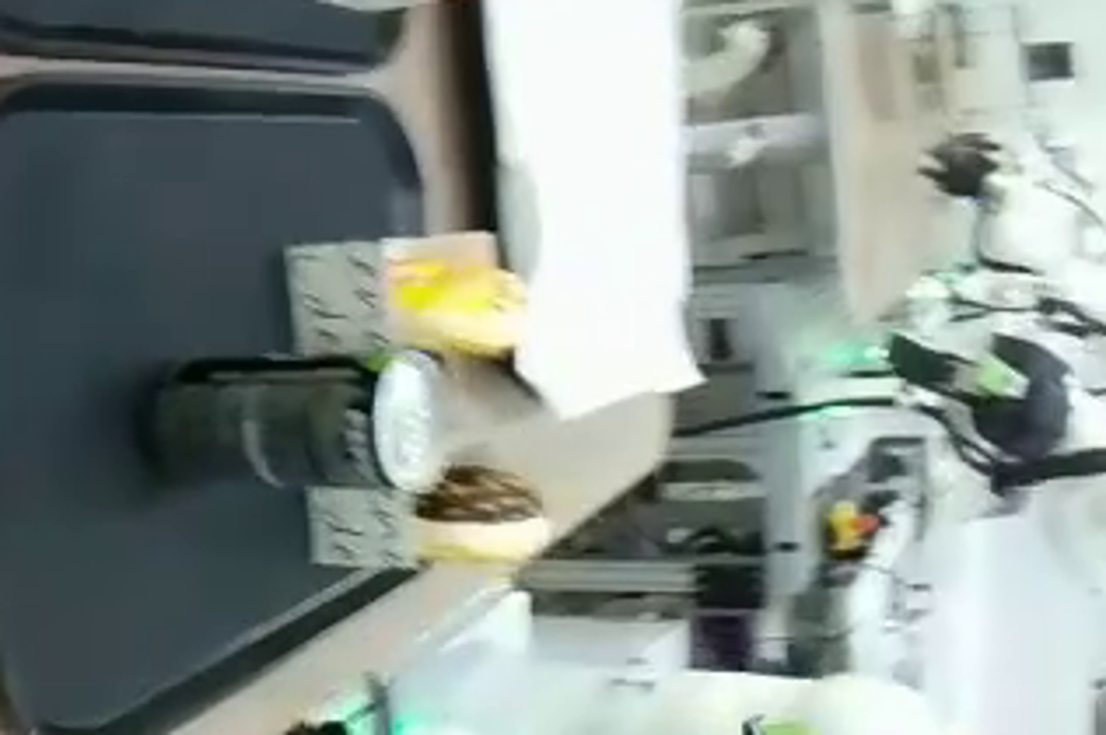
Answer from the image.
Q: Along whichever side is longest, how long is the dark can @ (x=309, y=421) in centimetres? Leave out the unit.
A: 11.5
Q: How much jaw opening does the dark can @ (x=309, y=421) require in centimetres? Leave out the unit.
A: 4.6
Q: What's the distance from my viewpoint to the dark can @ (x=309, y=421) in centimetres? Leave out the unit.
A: 45.3
